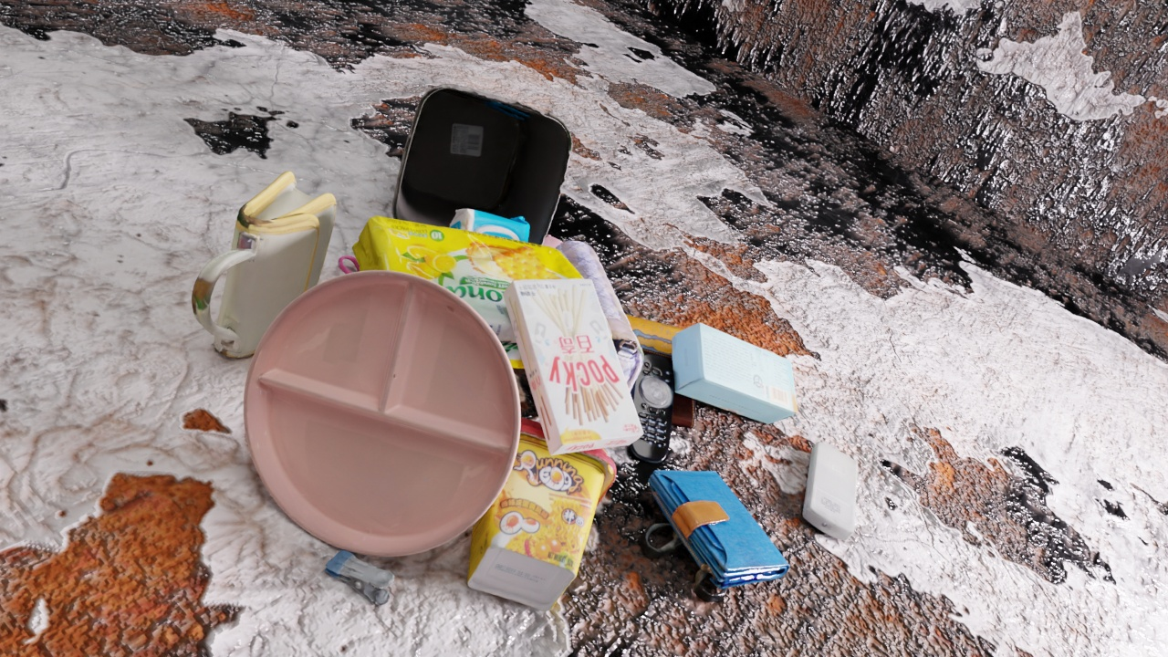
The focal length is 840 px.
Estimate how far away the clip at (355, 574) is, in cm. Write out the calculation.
Edge pixels: (329, 560), (388, 599)
Physical span parallel to the image plane ≈ 5.6 cm
Span in the image = √((388 − 329)² + (599 − 560)²) = 71 px
Distance = focal length × physical span / span in the image = 840 × 5.6 / 71 = 66.3 cm
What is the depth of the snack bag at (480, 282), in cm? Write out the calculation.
Edge pixels: (353, 246), (580, 277)
Physical span parallel to the image plane ≈ 22.1 cm
Span in the image = √((580 − 353)² + (277 − 246)²) = 229 px
Distance = focal length × physical span / span in the image = 840 × 22.1 / 229 = 81.1 cm
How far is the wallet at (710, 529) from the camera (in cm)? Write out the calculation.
Edge pixels: (669, 470), (755, 582)
Physical span parallel to the image plane ≈ 14.0 cm
Span in the image = √((755 − 669)² + (582 − 470)²) = 141 px
Distance = focal length × physical span / span in the image = 840 × 14.0 / 141 = 83.4 cm
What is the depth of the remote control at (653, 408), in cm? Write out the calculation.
Edge pixels: (656, 355), (648, 463)
Physical span parallel to the image plane ≈ 12.3 cm
Span in the image = √((656 − 648)² + (463 − 355)²) = 108 px
Distance = focal length × physical span / span in the image = 840 × 12.3 / 108 = 95.7 cm
